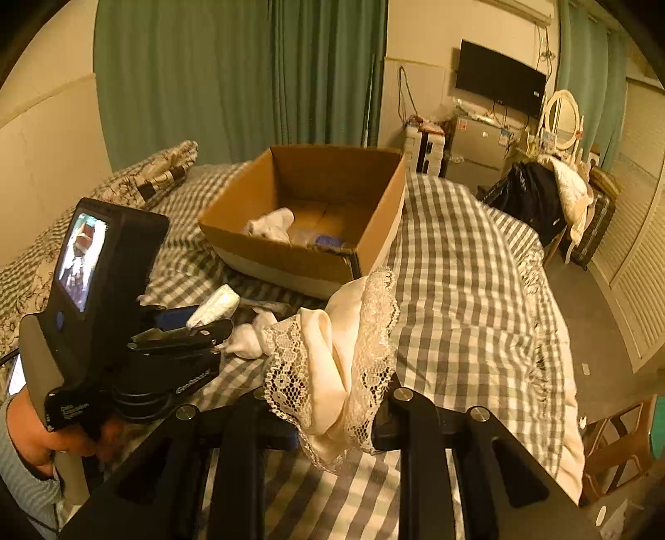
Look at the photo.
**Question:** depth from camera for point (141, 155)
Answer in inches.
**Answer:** About 33.5 inches

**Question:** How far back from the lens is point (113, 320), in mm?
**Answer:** About 80 millimeters

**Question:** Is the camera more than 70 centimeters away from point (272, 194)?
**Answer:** No

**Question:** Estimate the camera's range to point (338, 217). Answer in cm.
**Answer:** About 39.7 centimeters

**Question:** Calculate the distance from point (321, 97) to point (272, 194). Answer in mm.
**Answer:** About 1912 millimeters

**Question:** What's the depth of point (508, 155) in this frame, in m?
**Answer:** About 1.479 meters

